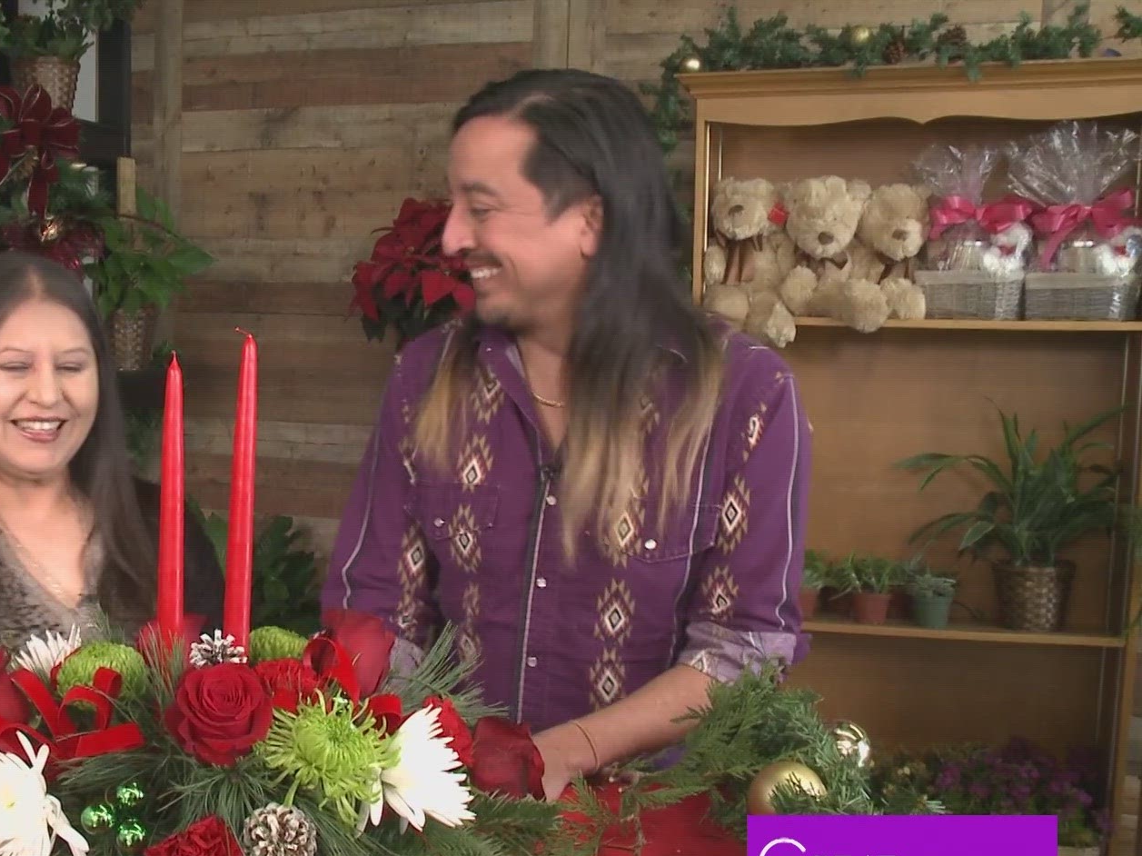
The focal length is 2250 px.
(1) Looking at this photo, what's the depth of the red taper candle at (243,500) in cm? Round it. Spell it out.
Solution: One hundred sixty-five centimetres.
(2) Looking at this photo, what's the depth of the red ribbon bow at (28,140) in cm? Round it. Spell it out.
Solution: Three hundred sixty-nine centimetres.
(3) Looking at this photo, what's the depth of the teddy bear at (749,259) in cm? Round it. Spell it out.
Solution: Three hundred ninety-nine centimetres.
(4) Looking at this photo, what's the depth of the cellophane wrapped gift basket at (969,236) in cm? Round it. Spell it out.
Solution: Three hundred eighty-one centimetres.
(5) Looking at this photo, what's the depth of the spot at pixel (1073,459) in cm? Round it. Spell it out.
Solution: Three hundred eighty-four centimetres.
(6) Looking at this photo, what's the depth of the spot at pixel (829,154) in cm? Round it. Spell it out.
Solution: Four hundred five centimetres.
(7) What's the camera depth reading for the spot at pixel (1000,373) in cm? Round it. Spell it out.
Solution: Four hundred one centimetres.
(8) Would you say the spot at pixel (122,530) lies more than 100 centimetres from where the camera is? Return a boolean.
Solution: True
